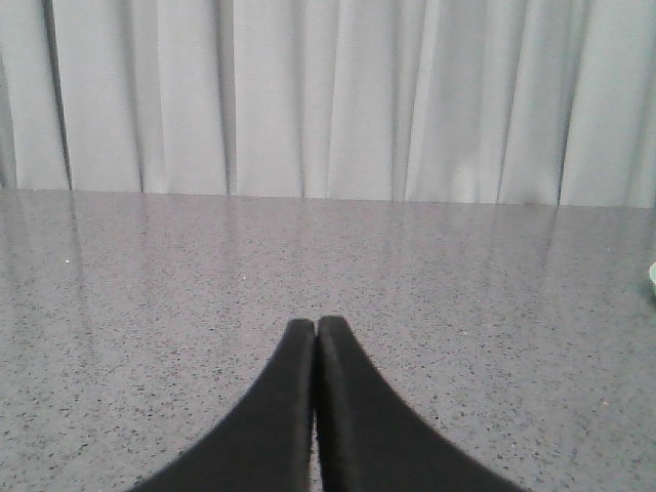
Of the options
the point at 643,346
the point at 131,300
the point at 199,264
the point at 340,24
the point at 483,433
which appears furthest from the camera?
the point at 340,24

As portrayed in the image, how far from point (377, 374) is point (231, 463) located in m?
0.035

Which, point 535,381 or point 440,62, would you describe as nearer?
point 535,381

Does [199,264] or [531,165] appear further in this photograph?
[531,165]

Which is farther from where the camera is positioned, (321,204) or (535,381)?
(321,204)

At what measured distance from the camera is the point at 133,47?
74.5cm

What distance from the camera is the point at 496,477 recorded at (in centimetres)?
6.1

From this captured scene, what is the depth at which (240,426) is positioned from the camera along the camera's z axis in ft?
0.241

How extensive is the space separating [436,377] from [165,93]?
573mm

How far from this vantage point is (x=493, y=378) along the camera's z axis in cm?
34.0

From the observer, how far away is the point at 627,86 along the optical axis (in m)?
0.720

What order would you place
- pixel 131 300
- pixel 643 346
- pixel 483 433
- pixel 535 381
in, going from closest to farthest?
pixel 483 433, pixel 535 381, pixel 643 346, pixel 131 300

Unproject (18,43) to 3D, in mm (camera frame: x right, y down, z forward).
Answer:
(-422, -259, 733)

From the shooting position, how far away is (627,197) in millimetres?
779

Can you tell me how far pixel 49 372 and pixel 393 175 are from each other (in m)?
0.559

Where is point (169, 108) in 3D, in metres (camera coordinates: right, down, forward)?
(-0.209, -0.169, 0.741)

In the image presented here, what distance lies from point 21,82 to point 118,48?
0.505 ft

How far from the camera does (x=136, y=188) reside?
790 mm

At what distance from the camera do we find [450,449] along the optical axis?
0.223 feet

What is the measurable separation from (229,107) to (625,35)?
1.854 feet

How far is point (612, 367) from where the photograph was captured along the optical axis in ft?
1.164

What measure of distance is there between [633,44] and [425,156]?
1.041ft

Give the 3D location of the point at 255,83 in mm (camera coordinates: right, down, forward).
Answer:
(-83, -203, 731)
